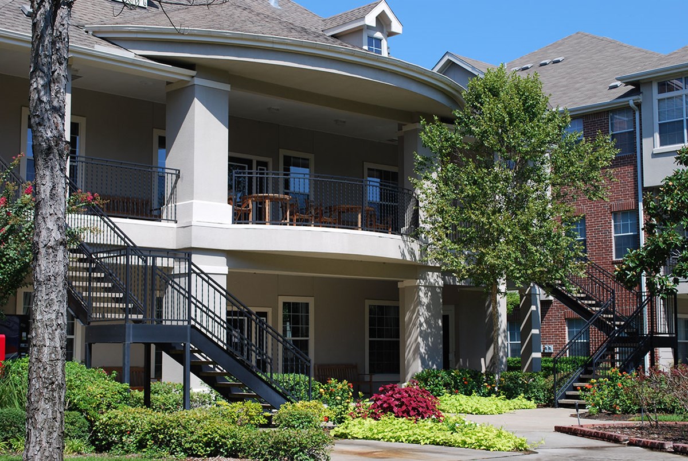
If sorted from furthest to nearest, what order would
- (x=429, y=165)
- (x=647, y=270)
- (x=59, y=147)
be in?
1. (x=429, y=165)
2. (x=647, y=270)
3. (x=59, y=147)

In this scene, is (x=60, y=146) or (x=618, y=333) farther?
(x=618, y=333)

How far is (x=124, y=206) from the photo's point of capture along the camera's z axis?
1986cm

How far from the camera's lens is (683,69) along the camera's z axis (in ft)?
91.2

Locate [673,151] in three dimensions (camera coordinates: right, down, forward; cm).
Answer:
(1071, -257, 2823)

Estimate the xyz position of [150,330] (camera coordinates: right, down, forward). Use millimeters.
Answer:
(-3091, 1603, 13898)

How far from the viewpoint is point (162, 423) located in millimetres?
11422

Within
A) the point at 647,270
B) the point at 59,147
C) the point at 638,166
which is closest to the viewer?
the point at 59,147

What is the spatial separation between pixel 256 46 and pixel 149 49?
7.34 feet

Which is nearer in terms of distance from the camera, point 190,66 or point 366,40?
point 190,66

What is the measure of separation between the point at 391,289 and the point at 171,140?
9.91 m

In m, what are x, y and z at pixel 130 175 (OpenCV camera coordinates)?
(-5.01, -1.28, 20.41)

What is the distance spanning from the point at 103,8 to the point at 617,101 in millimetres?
17571

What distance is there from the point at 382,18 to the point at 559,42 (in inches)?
697

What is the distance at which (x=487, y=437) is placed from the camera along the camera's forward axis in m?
12.8

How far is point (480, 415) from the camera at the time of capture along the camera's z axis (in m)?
19.0

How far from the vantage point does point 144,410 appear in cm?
1208

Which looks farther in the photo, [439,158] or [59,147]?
[439,158]

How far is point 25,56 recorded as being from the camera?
16938 mm

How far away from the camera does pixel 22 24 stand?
667 inches

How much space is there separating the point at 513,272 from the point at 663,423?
5.43 m

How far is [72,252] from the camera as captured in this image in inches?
620

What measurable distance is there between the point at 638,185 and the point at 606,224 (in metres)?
1.94
